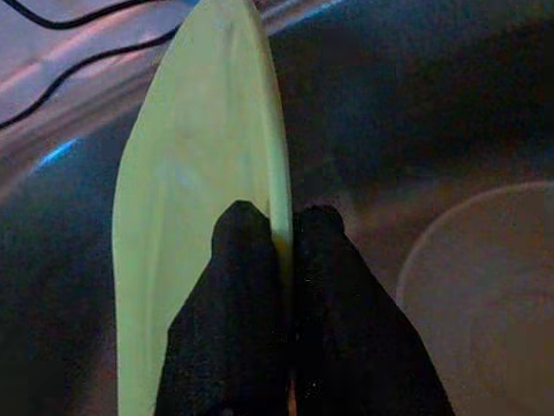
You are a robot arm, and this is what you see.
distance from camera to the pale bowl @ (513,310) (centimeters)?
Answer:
30.2 centimeters.
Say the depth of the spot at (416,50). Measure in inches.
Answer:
11.4 inches.
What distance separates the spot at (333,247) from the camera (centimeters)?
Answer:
7.8 centimeters.
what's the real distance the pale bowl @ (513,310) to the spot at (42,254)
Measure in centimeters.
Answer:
34.2 centimeters.
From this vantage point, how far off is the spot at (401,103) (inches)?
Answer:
12.6 inches.
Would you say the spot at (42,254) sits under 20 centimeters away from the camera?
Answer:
Nope.
